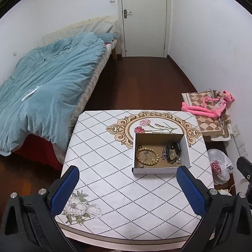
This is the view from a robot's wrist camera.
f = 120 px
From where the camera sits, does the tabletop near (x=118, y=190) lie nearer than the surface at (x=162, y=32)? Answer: Yes
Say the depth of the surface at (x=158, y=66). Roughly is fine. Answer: 178 cm
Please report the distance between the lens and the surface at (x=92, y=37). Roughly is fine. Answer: 116 cm
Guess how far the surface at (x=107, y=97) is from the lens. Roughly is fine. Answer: 132 cm
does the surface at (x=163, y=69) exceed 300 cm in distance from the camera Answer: No
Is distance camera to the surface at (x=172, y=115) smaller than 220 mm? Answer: No
